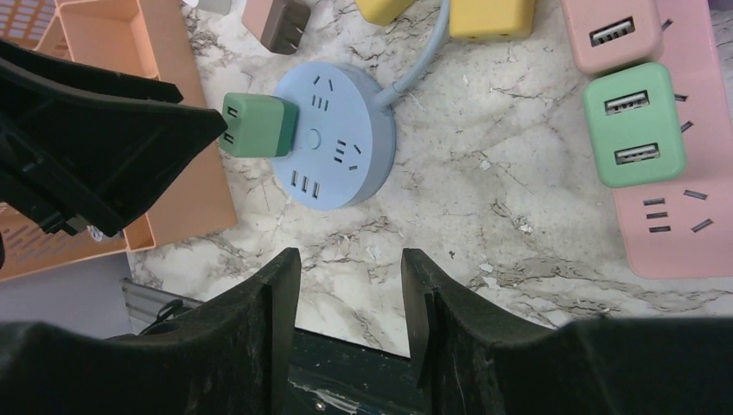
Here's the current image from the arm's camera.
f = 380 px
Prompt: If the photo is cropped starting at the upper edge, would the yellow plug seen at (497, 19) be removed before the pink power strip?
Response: yes

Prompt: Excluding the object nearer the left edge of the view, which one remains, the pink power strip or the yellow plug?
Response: the pink power strip

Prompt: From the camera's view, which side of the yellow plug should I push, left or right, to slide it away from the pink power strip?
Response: right

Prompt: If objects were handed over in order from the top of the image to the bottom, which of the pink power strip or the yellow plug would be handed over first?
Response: the yellow plug

